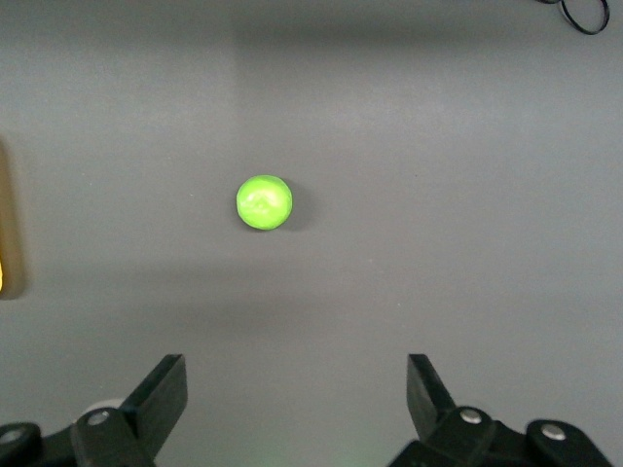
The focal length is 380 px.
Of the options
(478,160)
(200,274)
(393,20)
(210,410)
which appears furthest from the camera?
(210,410)

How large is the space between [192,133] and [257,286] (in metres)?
0.252

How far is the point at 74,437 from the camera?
0.323 ft

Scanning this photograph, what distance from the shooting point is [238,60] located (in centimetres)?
53.1

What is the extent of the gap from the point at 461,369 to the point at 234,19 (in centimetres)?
64.4

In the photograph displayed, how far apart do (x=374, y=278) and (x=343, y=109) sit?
0.261 metres

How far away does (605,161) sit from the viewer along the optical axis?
0.557 metres

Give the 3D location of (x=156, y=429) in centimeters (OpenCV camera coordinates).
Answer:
(-5.3, 6.5, 12.4)

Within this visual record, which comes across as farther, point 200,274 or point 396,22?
point 200,274

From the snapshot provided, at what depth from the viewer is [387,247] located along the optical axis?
1.920 ft

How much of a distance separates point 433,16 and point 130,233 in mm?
547

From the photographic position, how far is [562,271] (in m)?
0.592

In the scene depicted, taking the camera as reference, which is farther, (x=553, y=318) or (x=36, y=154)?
(x=553, y=318)

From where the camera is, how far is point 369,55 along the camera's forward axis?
530 mm

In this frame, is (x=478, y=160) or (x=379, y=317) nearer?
(x=478, y=160)

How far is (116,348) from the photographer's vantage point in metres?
0.621

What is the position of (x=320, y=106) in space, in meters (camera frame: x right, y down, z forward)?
(0.010, -0.186, 0.543)

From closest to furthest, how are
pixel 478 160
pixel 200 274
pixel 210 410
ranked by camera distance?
pixel 478 160, pixel 200 274, pixel 210 410

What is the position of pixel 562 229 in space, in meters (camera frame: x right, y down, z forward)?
(0.384, -0.009, 0.578)

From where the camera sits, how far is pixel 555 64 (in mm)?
532

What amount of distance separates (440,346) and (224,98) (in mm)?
515

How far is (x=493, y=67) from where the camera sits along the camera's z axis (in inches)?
20.98

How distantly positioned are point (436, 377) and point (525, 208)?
53.0 centimetres
